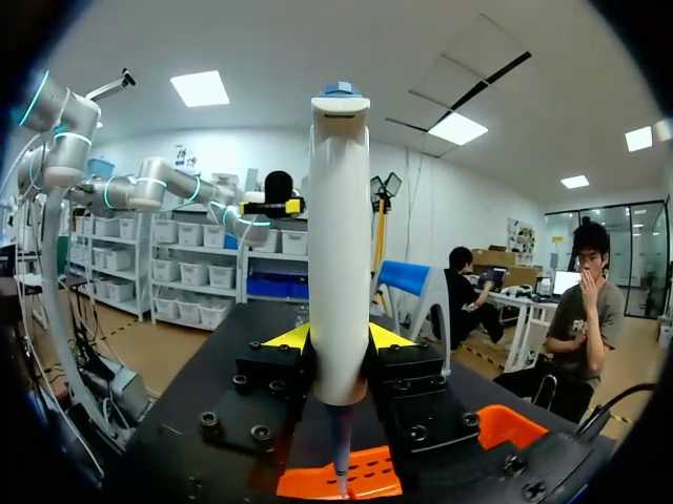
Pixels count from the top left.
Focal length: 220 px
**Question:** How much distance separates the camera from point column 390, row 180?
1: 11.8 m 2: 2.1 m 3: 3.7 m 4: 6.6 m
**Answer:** 2

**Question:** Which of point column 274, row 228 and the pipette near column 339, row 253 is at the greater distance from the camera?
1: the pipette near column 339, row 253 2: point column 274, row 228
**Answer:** 2

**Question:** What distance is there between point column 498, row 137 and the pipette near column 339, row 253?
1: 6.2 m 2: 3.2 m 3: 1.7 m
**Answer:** 2

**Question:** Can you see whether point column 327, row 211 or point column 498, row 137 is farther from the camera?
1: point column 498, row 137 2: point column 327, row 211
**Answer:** 1

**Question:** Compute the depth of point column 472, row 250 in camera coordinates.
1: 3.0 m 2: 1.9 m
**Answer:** 1

